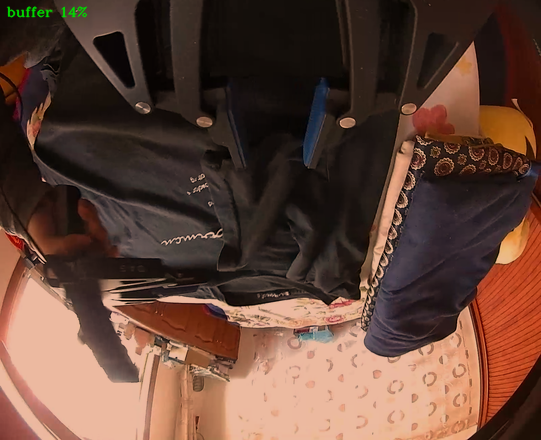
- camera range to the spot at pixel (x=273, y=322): 4.1ft
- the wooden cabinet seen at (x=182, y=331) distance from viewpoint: 4.4ft
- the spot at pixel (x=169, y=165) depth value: 0.6ft
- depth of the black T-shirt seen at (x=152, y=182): 0.6ft
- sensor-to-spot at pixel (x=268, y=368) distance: 5.1ft
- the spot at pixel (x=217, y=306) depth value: 3.8ft
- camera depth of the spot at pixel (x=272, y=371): 5.0ft
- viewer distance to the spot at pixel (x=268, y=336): 6.0ft
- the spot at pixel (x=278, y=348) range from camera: 5.6ft
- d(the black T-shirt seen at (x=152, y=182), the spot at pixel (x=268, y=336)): 6.8ft
